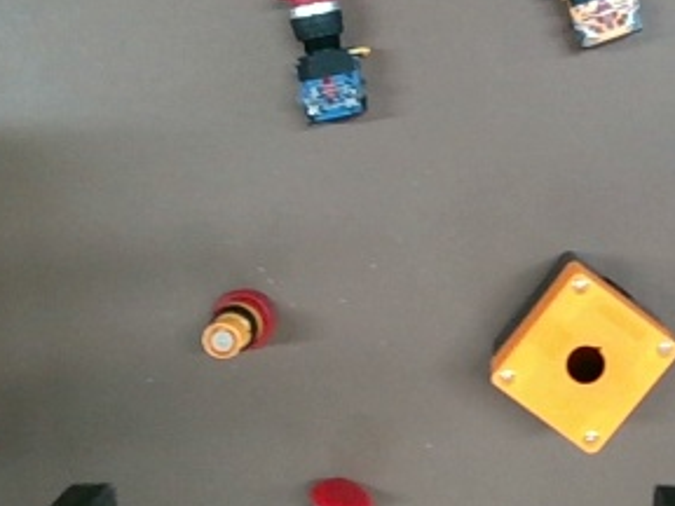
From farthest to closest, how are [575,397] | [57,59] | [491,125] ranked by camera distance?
[57,59] > [491,125] > [575,397]

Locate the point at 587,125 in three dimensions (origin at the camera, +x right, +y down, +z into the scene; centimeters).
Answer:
(14.6, -7.4, 51.3)

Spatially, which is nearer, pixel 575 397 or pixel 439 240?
pixel 575 397

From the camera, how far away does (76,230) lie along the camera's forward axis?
57.7 centimetres

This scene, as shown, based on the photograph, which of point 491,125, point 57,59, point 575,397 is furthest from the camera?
point 57,59

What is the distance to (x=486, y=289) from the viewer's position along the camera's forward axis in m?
0.543

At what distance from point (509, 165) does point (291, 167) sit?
12.9 cm

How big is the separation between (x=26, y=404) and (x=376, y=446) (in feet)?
0.726

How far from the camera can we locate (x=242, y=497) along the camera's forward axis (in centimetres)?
59.5

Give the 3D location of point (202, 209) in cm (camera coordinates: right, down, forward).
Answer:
(-7.9, -2.7, 56.1)

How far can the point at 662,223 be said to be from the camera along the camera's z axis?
517 mm

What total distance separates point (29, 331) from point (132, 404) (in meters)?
0.078

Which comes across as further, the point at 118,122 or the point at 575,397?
the point at 118,122

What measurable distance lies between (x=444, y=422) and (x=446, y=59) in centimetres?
22.1

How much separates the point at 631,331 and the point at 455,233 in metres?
0.122

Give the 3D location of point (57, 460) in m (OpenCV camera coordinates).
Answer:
(-0.174, 0.130, 0.610)

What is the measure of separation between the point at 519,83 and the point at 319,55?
0.379 ft

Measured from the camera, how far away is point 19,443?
24.07 inches

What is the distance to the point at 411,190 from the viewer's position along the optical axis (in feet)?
1.766

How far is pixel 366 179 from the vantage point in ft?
1.776

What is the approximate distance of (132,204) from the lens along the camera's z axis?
1.864 feet

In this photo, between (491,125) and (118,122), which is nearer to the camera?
(491,125)

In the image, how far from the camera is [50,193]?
57.5 cm
